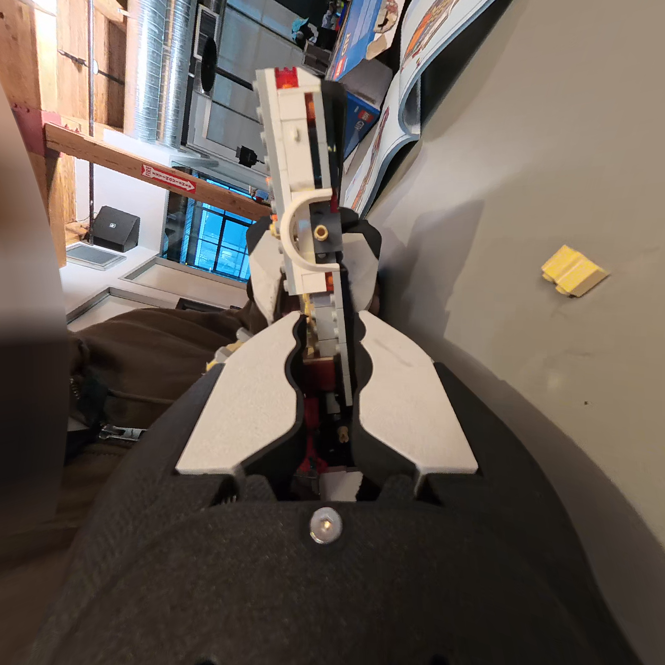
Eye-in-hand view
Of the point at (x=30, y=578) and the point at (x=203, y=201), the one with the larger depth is the point at (x=203, y=201).
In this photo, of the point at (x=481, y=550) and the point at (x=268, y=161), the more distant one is the point at (x=268, y=161).
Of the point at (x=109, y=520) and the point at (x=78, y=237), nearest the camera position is the point at (x=109, y=520).
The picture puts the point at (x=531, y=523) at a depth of 0.05 meters.
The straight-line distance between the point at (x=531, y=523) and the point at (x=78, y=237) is 4.81 meters.
